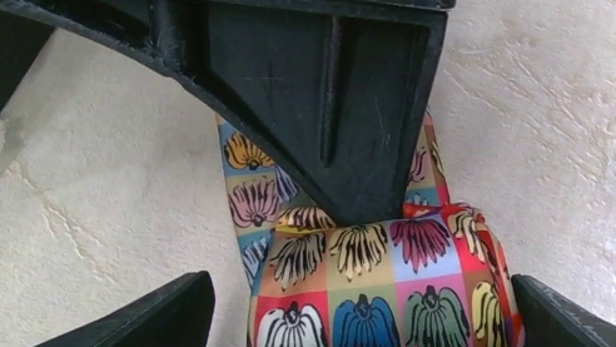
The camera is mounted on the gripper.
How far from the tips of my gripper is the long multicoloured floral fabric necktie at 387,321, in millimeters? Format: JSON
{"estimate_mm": 22}
